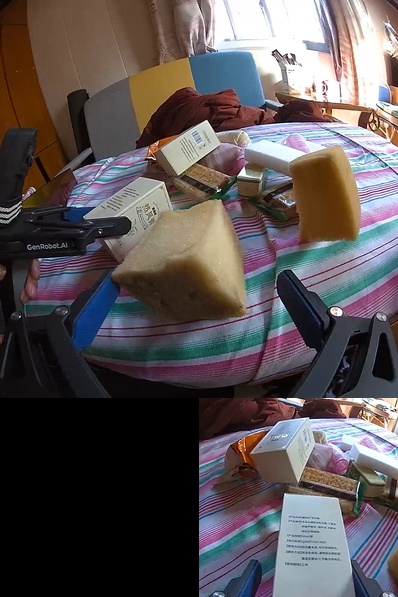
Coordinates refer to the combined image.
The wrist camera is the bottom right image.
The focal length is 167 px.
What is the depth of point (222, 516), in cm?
18.7
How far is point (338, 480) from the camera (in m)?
0.218
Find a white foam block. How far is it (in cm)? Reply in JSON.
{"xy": [378, 461], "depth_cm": 23.0}
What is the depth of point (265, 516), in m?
0.194
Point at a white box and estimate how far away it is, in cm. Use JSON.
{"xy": [313, 545], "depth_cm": 11.2}
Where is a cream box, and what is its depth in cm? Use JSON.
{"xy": [285, 450], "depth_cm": 16.9}
